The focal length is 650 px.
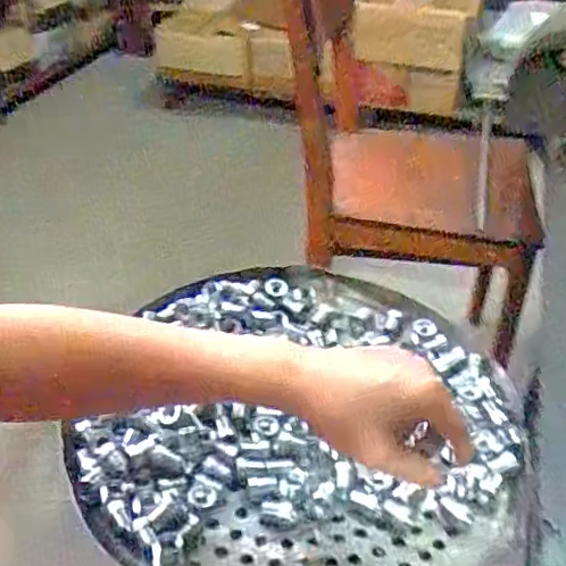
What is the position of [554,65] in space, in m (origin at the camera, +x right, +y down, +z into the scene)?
(0.339, -0.272, 0.823)

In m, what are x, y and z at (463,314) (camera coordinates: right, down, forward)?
(0.297, 0.052, 1.075)

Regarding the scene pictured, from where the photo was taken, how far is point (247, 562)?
46.2cm

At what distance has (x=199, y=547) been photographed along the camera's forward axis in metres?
0.47

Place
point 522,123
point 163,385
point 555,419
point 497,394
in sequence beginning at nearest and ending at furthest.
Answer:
1. point 163,385
2. point 497,394
3. point 522,123
4. point 555,419

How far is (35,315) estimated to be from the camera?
0.38 metres

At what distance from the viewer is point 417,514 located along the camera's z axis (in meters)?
0.50

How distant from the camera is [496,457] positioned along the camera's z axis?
1.750ft

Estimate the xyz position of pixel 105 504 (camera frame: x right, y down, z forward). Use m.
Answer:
(-0.131, 0.163, 0.476)

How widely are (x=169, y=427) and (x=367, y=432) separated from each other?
0.690 feet

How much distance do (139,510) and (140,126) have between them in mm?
285

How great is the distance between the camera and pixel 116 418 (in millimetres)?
537

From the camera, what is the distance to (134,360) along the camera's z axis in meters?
0.36

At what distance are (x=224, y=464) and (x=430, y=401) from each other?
8.13 inches

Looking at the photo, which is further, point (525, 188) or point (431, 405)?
point (525, 188)

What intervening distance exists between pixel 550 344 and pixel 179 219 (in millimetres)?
617

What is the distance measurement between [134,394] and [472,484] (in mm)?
298

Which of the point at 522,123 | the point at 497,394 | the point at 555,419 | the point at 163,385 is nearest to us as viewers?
the point at 163,385

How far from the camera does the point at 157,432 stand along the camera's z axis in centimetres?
52.6

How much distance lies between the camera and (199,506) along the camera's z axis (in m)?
0.48

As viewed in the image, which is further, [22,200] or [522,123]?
[522,123]

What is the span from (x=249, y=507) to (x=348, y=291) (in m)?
0.29

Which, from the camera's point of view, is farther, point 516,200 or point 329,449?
point 516,200
